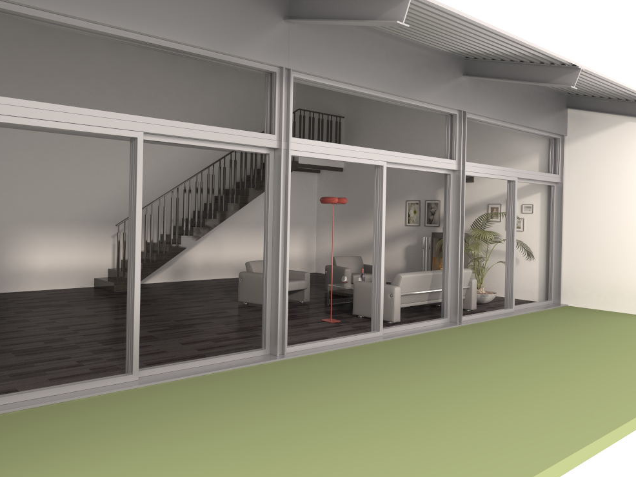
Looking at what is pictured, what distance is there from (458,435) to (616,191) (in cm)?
732

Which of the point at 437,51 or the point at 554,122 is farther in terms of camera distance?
the point at 554,122

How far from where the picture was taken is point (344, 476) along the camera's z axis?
132 inches

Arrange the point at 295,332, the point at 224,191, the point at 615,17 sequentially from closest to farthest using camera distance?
1. the point at 295,332
2. the point at 615,17
3. the point at 224,191

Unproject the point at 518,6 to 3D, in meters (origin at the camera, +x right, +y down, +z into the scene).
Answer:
(3.90, -4.51, 10.97)

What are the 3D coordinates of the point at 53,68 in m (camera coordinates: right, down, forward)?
(-5.48, -3.53, 11.75)

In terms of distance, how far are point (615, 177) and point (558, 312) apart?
2.53 metres

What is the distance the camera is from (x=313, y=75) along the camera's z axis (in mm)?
6299

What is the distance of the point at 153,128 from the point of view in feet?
16.7

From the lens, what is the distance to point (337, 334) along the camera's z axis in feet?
24.1

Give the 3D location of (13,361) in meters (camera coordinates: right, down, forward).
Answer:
(-3.02, 1.22, 5.70)

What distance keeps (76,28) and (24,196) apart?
22.5ft

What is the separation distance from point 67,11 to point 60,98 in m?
8.20

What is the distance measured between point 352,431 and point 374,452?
0.36 m

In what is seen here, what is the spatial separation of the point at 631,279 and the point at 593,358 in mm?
3917

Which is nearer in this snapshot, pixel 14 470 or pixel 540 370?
pixel 14 470

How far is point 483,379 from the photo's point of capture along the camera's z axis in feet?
17.9

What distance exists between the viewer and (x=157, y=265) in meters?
11.4

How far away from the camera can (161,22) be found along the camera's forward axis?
503cm

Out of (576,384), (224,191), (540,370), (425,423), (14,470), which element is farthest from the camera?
(224,191)

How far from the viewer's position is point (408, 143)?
13039mm

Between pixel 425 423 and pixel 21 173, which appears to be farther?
pixel 21 173

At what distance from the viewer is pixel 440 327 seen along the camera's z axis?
7.93 m
